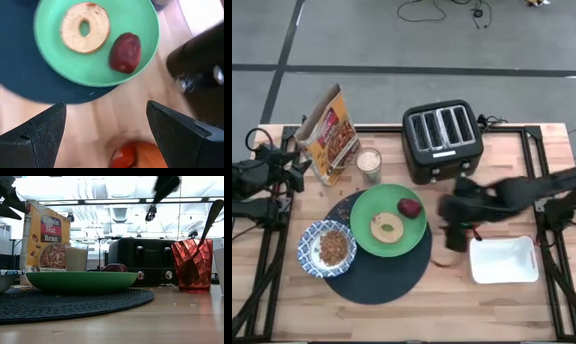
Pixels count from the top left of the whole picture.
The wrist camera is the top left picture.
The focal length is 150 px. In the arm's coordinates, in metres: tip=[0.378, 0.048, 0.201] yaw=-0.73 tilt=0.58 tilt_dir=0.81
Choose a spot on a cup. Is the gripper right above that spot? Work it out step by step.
Cup: pixel (134, 156)
Spot straight below the gripper: (100, 114)
Offset right in the image ≈ 0.068 m
Offset up in the image ≈ -0.082 m
Image right, in the arm's axes = (cos(yaw), sin(yaw)) = (cos(-0.73), sin(-0.73)) = (0.745, -0.667)
Image up, in the arm's axes = (-sin(yaw), cos(yaw)) = (0.667, 0.745)
Move = offset right · image right + offset up · image up = 0.068 · (0.745, -0.667) + (-0.082) · (0.667, 0.745) = (-0.004, -0.106) m
Target = tip + move = (0.378, 0.048) + (-0.004, -0.106) = (0.374, -0.058) m
Distance to move = √((-0.004)² + (-0.106)²) = 0.106 m
Lined up (within 0.02 m)? 0.106 ≥ 0.02, so no
